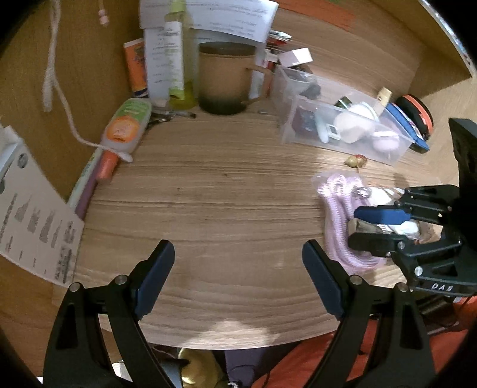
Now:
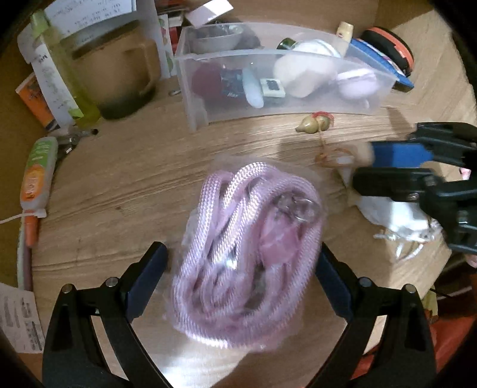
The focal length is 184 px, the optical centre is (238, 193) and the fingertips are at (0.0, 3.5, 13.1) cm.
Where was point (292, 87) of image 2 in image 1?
[344, 134]
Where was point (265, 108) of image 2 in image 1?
[326, 144]
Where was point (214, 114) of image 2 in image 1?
[297, 138]
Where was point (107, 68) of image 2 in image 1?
[230, 74]
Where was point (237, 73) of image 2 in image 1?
[310, 114]
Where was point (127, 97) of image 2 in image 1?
[231, 101]
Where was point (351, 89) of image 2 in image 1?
[380, 144]
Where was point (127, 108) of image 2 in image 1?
[225, 110]
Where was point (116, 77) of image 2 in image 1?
[234, 84]
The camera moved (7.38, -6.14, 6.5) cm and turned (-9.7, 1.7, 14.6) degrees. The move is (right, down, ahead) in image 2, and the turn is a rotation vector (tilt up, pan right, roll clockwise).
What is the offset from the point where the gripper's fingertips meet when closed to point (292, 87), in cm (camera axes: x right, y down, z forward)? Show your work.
Match in image 1: (344, 134)
Lens distortion: too large to triangulate
Depth by eye: about 14.5 cm
Right of the camera: about 5.0 cm
Down from the camera: about -9.9 cm
From the fingertips = (right, down, depth) - fingertips = (5.0, -9.9, 14.5) - (0.0, 3.5, 13.1) = (5.0, -13.4, 1.4) cm
Would the fingertips close on that exact spot? no
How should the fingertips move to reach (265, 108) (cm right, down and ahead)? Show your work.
Match in image 1: (326, 144)
Lens distortion: too large to triangulate
Depth by eye: about 16.7 cm
Right of the camera: about 2.7 cm
Down from the camera: about -8.4 cm
From the fingertips = (right, down, depth) - fingertips = (2.7, -8.4, 16.7) - (0.0, 3.5, 13.1) = (2.7, -11.9, 3.6) cm
Would the fingertips close on that exact spot? no
